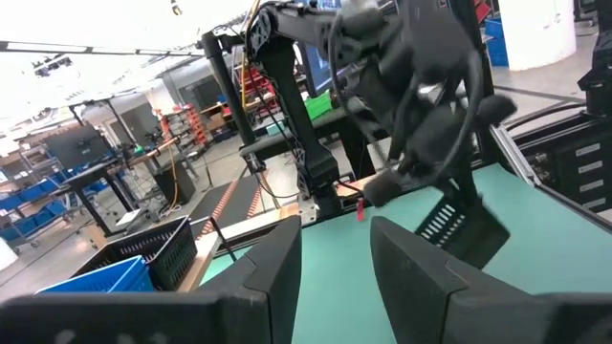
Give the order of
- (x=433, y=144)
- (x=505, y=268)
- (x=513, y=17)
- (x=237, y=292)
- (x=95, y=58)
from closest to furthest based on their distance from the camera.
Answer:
(x=237, y=292) < (x=433, y=144) < (x=505, y=268) < (x=513, y=17) < (x=95, y=58)

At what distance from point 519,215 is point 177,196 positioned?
3.797 metres

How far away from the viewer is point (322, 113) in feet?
3.397

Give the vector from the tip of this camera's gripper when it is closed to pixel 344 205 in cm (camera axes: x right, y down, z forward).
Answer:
(7.4, 5.4, 61.4)

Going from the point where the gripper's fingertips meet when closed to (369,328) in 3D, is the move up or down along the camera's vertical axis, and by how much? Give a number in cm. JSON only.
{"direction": "down", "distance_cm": 18.5}

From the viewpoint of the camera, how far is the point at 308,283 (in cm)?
53.9

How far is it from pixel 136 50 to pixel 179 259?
14.560 ft

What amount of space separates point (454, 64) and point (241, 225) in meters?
0.681

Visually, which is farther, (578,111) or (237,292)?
(578,111)

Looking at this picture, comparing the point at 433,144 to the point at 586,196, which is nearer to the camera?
the point at 433,144

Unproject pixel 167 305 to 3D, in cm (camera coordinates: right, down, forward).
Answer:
(-1.6, 1.5, 3.5)

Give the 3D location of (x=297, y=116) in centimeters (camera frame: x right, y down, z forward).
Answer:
(-2.1, -11.6, 61.4)

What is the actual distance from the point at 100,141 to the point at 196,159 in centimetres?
121.2

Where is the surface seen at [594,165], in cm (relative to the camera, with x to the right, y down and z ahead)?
(57.8, -1.8, 61.9)

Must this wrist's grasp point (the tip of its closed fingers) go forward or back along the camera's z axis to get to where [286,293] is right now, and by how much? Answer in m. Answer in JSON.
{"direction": "back", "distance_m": 0.036}

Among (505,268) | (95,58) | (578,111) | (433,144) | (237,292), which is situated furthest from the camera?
(95,58)

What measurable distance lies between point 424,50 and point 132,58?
4.727 metres

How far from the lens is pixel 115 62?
13.159 feet

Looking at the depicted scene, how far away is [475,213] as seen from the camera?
345 mm

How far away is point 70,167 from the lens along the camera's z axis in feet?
11.557

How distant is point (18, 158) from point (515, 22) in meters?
5.940

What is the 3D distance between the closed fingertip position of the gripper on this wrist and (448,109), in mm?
240

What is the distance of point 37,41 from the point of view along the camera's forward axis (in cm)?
333.3

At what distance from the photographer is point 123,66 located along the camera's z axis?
4060 mm

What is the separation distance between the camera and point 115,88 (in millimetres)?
4153

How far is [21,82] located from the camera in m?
3.702

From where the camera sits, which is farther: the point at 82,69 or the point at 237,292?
the point at 82,69
